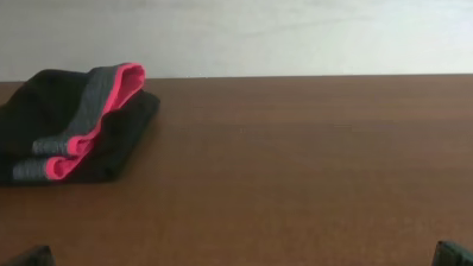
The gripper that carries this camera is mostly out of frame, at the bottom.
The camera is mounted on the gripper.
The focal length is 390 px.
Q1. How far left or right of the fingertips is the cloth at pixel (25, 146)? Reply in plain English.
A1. 229 millimetres to the left, more or less.

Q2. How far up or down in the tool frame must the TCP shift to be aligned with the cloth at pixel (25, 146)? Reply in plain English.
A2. It's 120 millimetres down.

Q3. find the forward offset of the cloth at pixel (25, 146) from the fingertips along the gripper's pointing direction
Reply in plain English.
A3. 276 millimetres ahead.

